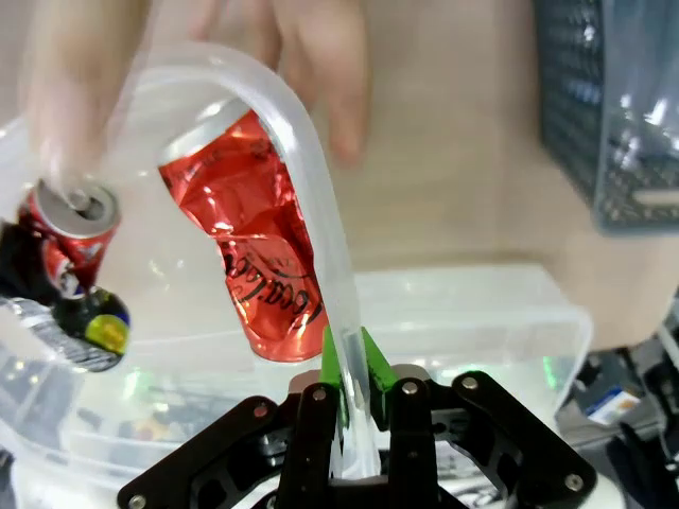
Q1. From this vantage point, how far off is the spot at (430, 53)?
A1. 279 mm

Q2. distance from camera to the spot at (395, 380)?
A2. 115 mm

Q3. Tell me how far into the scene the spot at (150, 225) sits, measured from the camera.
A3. 374 mm

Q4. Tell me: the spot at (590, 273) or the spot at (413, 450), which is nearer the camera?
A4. the spot at (413, 450)

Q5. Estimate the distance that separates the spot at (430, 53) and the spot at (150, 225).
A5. 322 mm

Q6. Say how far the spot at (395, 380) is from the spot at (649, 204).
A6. 312 mm

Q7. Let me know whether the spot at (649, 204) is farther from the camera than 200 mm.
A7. yes

